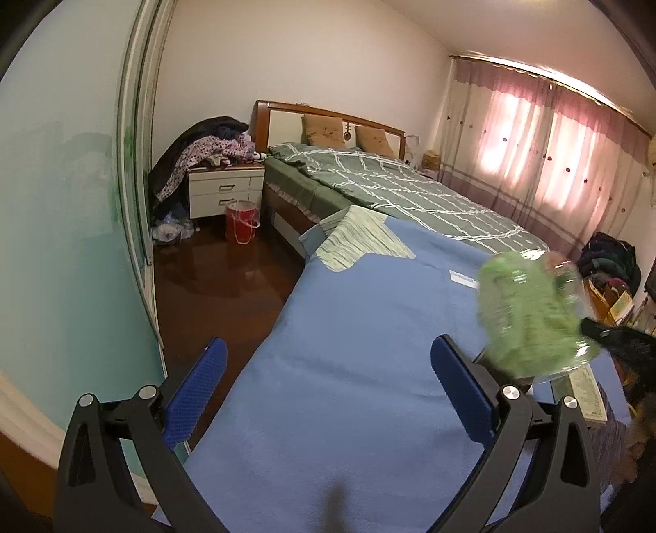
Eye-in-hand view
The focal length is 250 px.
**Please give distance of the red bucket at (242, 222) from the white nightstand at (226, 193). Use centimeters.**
27.8 cm

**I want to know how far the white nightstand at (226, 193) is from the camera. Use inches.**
67.2 in

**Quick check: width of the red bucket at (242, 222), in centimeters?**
23.1 cm

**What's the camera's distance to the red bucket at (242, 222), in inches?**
66.4 in

